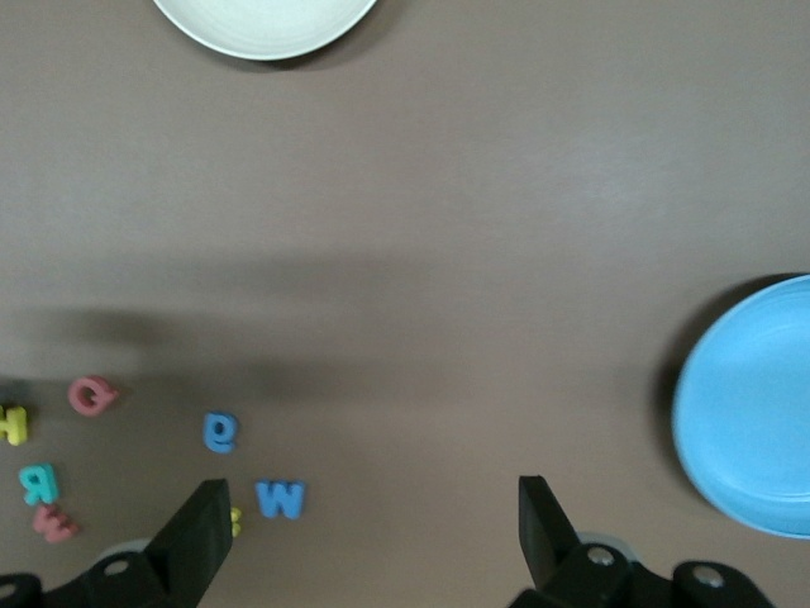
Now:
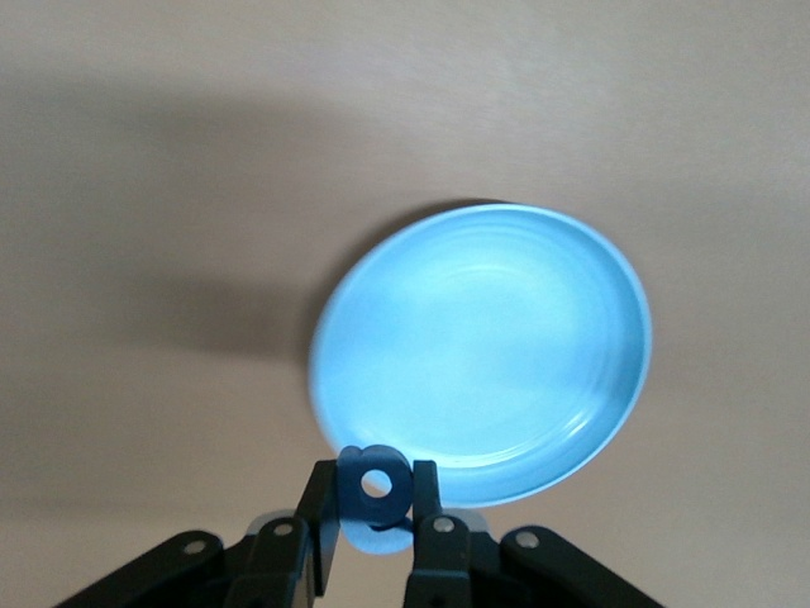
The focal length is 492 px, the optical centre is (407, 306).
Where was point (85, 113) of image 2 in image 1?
[506, 256]
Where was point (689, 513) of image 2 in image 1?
out of view
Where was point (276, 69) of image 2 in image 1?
[627, 209]
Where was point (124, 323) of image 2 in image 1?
[520, 396]
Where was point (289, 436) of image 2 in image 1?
[639, 479]
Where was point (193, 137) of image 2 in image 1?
[572, 261]
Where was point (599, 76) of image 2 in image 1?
out of view
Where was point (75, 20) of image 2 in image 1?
[505, 204]
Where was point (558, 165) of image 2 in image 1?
out of view
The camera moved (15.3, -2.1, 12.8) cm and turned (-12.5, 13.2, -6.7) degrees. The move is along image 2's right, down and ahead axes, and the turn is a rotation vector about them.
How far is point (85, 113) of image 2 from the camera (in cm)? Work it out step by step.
Same point in image 1: (506, 256)
Lens distortion: small
Corrected for the turn = (506, 256) rotated by (12.5, -13.2, 6.7) degrees = (405, 151)
Parallax in x = 405 - 85 = 320 px
Pixels from centre = 405 - 407 = -2 px
Depth = (focal length * move right - pixels from centre * move ahead) / parallax = (492 * 15.3 - (-2) * 12.8) / 320 = (7527.6 - (-25.6)) / 320 = 7553.2 / 320 = 23.6 cm
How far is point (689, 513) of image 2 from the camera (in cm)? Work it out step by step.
Same point in image 1: out of view, so can't triangulate
Depth ≈ 37.9 cm
